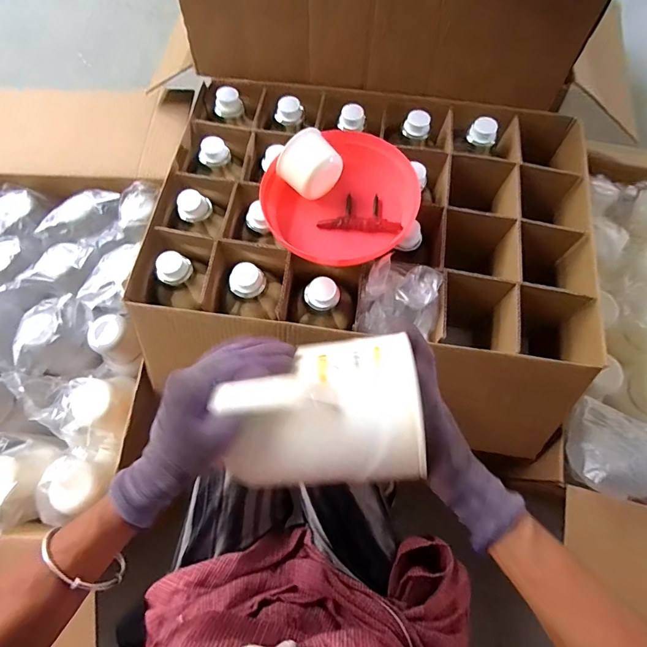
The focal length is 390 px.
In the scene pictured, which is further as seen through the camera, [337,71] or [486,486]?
[337,71]

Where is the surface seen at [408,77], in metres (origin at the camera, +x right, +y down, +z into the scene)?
(0.151, -0.435, 0.684)

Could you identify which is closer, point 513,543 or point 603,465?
point 513,543

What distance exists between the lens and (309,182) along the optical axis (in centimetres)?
55.6

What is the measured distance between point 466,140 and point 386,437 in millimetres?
620

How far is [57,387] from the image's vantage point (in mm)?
690

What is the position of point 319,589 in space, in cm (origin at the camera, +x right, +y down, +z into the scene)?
(-0.5, 30.5, 44.4)

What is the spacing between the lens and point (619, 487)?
1.904 ft

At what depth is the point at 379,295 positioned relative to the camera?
0.56 meters

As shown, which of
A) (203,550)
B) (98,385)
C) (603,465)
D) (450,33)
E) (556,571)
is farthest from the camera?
(98,385)

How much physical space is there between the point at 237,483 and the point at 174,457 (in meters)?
0.19

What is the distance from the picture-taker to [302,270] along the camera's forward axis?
63.0 centimetres

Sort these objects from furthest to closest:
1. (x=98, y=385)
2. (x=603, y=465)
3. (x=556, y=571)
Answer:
(x=98, y=385) > (x=603, y=465) > (x=556, y=571)

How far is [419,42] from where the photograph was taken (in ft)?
2.10

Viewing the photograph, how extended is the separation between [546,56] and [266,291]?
23.11 inches

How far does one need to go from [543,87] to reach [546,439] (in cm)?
58.5

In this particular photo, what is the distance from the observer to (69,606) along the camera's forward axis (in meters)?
0.30

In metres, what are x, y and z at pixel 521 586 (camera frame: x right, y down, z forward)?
(0.154, 0.204, 0.300)

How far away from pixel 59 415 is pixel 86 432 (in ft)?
0.19

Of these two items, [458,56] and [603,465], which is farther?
[458,56]

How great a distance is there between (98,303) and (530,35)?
866mm

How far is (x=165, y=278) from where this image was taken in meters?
0.58

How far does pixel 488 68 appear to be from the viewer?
65.3cm
